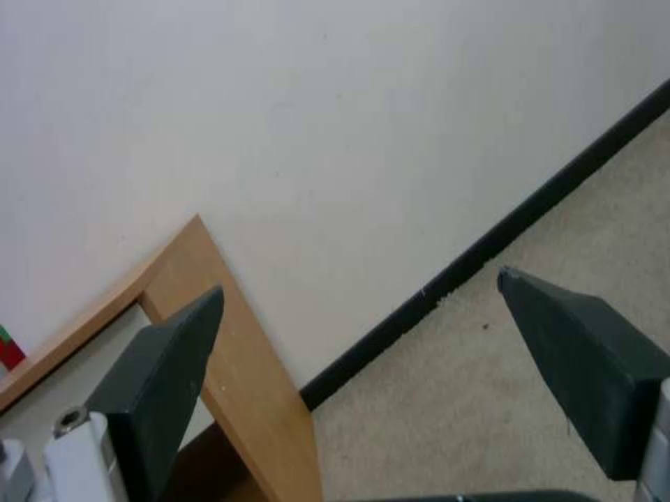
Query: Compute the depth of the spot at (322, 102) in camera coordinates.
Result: 72.0 cm
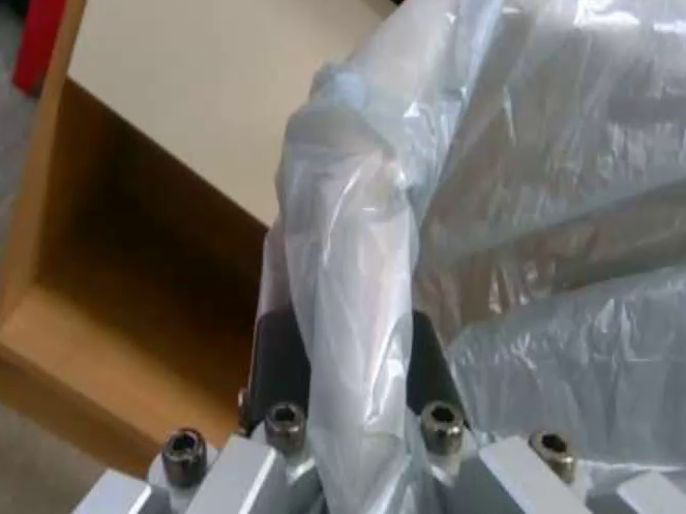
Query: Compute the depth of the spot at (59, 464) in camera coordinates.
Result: 45.2 cm
